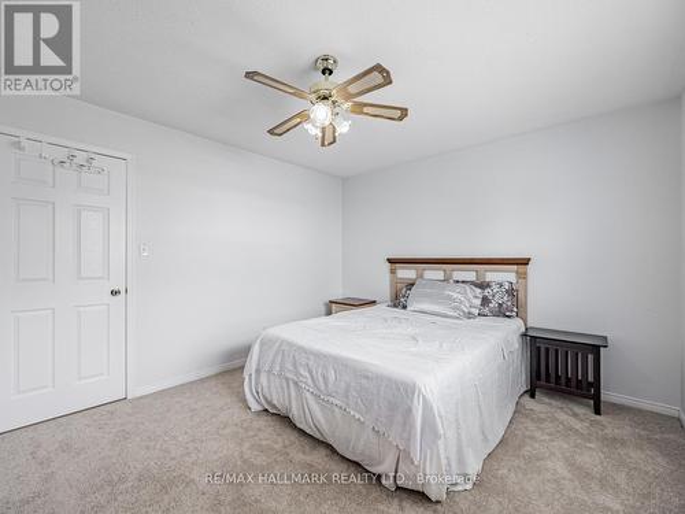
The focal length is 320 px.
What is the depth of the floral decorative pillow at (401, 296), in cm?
379.0
